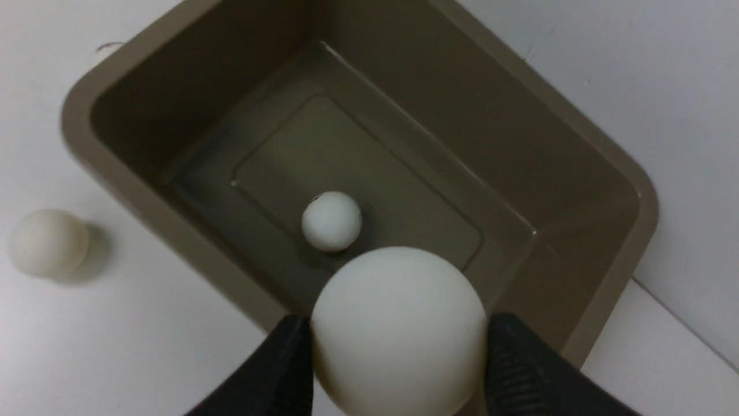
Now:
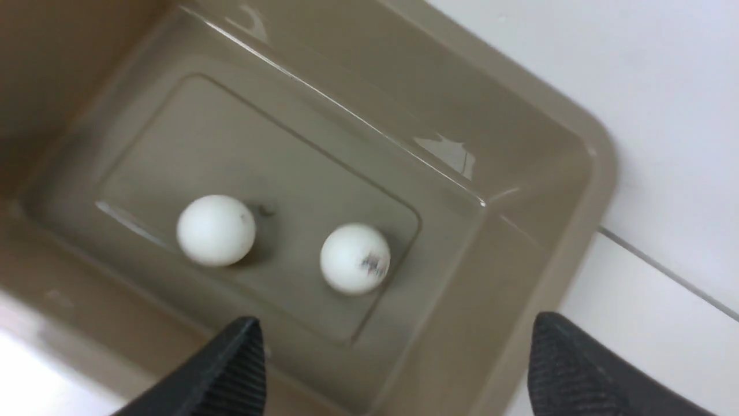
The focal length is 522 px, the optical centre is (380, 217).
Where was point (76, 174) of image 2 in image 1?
[220, 156]
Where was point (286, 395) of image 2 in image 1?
hidden
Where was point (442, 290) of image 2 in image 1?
[497, 301]
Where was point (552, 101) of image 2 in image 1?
[619, 156]
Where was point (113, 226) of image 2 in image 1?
[244, 204]
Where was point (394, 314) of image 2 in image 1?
hidden
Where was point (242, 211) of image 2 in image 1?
[357, 206]
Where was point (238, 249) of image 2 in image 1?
[349, 239]
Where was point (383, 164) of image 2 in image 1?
[460, 189]
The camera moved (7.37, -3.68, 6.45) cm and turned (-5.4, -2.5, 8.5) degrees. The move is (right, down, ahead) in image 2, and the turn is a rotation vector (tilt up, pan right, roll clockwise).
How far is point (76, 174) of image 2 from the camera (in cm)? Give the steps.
In image 1: (220, 156)
Lens distortion: small
With the camera's turn undone = (220, 156) rotated by (5.4, 2.5, -8.5) degrees = (232, 130)
Shift in x = 232 - 76 = 156 px
Pixels from centre = 232 - 380 = -148 px
Depth = (focal length * move right - pixels from centre * move ahead) / shift = (522 * 7.37 - (-148) * 6.45) / 156 = (3847.14 - (-954.6)) / 156 = 4801.74 / 156 = 30.8 cm
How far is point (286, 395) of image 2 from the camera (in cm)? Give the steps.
In image 1: hidden, so can't triangulate
Depth by eye ~ 28.6 cm
